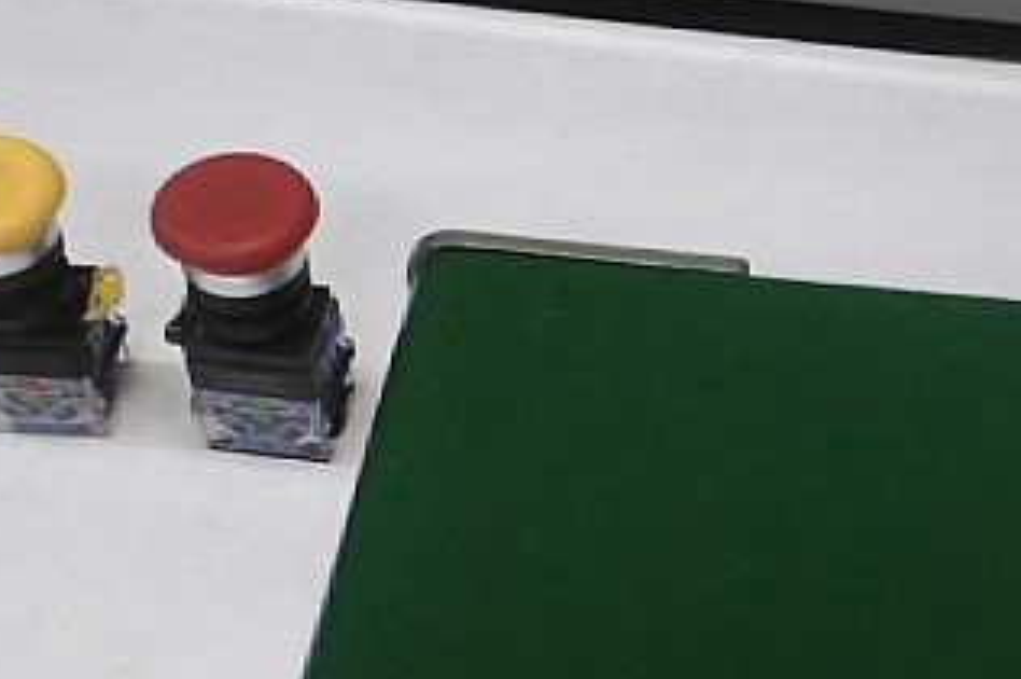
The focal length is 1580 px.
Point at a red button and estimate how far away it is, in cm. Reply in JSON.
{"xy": [237, 215], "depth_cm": 36.9}
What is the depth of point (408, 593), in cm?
31.5
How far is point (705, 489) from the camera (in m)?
0.334
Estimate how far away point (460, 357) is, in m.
0.354
